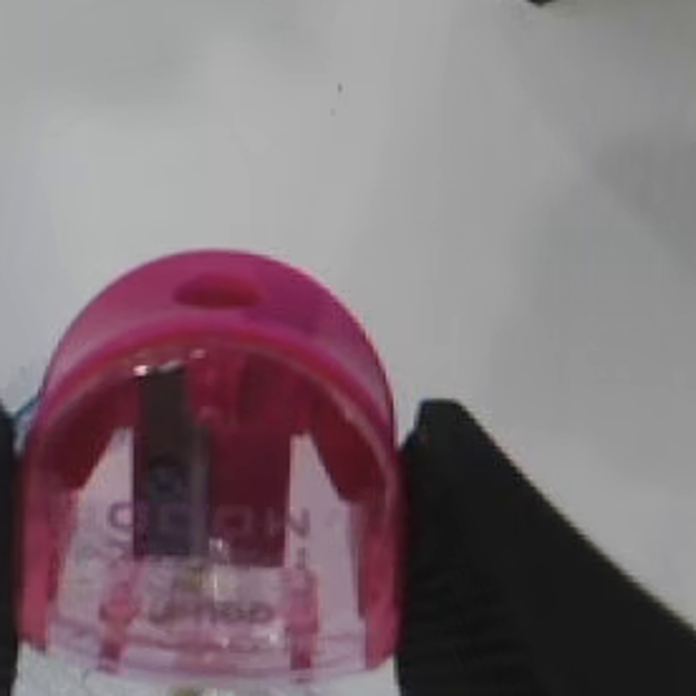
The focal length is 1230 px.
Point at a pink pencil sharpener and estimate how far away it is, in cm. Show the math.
Pixel: (213, 538)
Edges: (211, 253), (211, 684)
Size in the image = 684 - 253 = 431 px
Actual size ≈ 4.1 cm
Depth = focal length · actual size / size in the image = 1230 · 4.1 / 431 = 11.7 cm
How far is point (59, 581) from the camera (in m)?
0.116
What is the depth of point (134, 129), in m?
0.282
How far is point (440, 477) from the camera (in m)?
0.100
